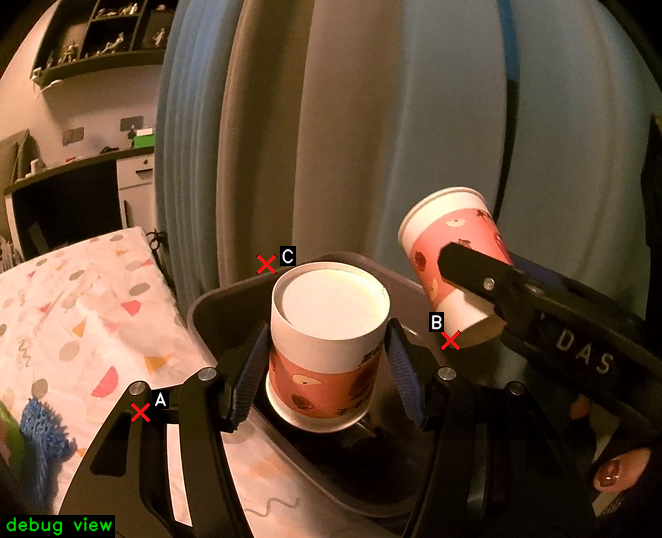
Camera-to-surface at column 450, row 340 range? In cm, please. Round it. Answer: The depth at the surface at column 450, row 340 is 12 cm.
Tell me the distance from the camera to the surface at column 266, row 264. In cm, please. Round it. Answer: The surface at column 266, row 264 has a depth from the camera of 42 cm.
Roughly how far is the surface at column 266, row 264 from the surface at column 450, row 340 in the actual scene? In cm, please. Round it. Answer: distance from the surface at column 266, row 264 to the surface at column 450, row 340 is roughly 35 cm
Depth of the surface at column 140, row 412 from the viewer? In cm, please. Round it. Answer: The surface at column 140, row 412 has a depth from the camera of 5 cm.
